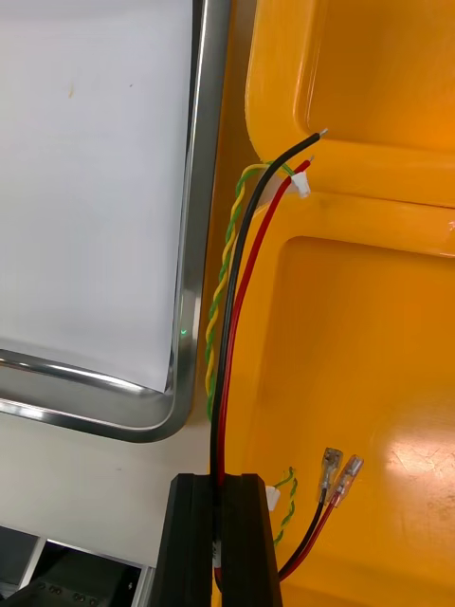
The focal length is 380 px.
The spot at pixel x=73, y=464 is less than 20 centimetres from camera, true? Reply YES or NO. NO.
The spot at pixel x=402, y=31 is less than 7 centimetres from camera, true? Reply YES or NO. NO.
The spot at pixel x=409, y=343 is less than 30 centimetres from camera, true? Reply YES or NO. YES.
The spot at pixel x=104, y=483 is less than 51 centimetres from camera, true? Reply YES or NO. YES.
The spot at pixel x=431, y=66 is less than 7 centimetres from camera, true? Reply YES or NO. NO.
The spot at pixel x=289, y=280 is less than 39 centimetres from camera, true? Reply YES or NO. YES.
